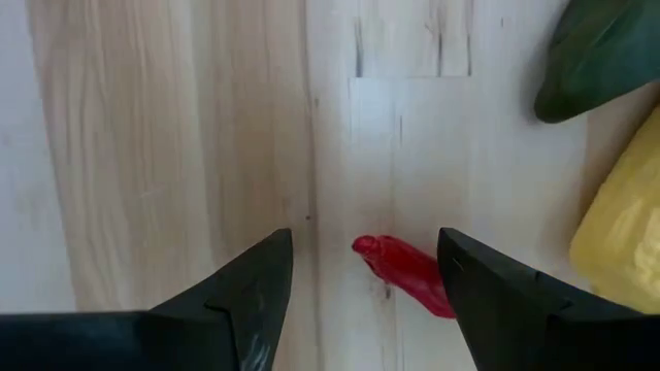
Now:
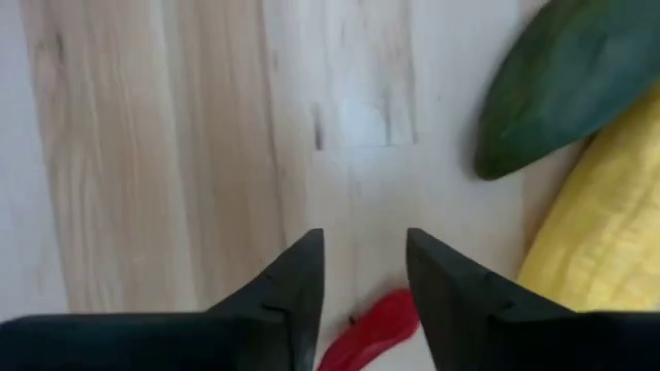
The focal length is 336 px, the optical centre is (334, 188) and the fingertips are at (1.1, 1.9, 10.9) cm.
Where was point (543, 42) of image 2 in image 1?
out of view
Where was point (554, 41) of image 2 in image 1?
out of view
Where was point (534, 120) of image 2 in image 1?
[622, 46]
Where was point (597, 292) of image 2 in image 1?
out of view
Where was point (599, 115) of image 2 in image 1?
out of view
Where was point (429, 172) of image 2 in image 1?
[483, 110]
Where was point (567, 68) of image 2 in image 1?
out of view
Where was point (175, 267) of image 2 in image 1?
[188, 203]
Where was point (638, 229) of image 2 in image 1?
out of view
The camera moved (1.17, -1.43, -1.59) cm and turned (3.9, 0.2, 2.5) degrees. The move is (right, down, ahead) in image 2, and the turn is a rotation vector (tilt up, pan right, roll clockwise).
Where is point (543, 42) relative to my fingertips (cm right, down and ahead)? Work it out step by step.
In image 1: out of view, so can't triangulate
Estimated depth: about 11.3 cm
Right of the camera = (x - centre x) * depth / focal length = (543 - 334) * 11.3 / 336 = 7.0 cm
Down from the camera = (y - centre y) * depth / focal length = (42 - 188) * 11.3 / 336 = -4.9 cm
Offset = (right, down, depth) - fingertips = (7.0, -4.9, 11.3) - (1.1, 1.9, 10.9) = (5.9, -6.8, 0.4) cm
Between the fingers? no
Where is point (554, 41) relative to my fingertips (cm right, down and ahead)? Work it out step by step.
In image 1: out of view, so can't triangulate
Estimated depth: about 11.0 cm
Right of the camera = (x - centre x) * depth / focal length = (554 - 334) * 11.0 / 336 = 7.2 cm
Down from the camera = (y - centre y) * depth / focal length = (41 - 188) * 11.0 / 336 = -4.8 cm
Offset = (right, down, depth) - fingertips = (7.2, -4.8, 11.0) - (1.1, 1.9, 10.9) = (6.1, -6.7, 0.1) cm
Between the fingers? no
